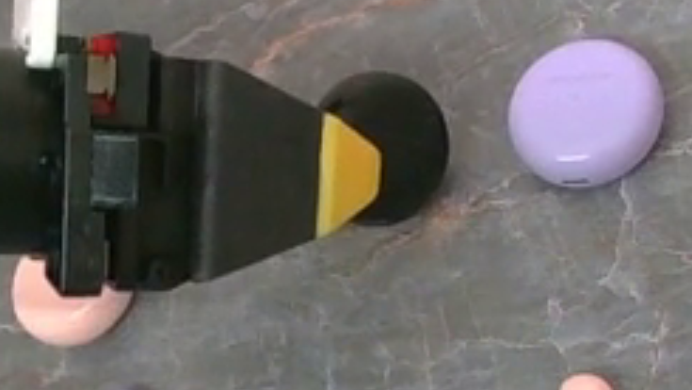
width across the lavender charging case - 4.8 centimetres.
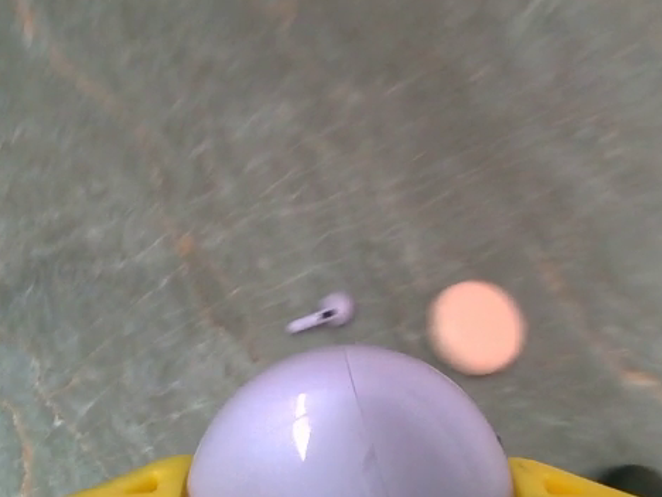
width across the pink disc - 5.1 centimetres.
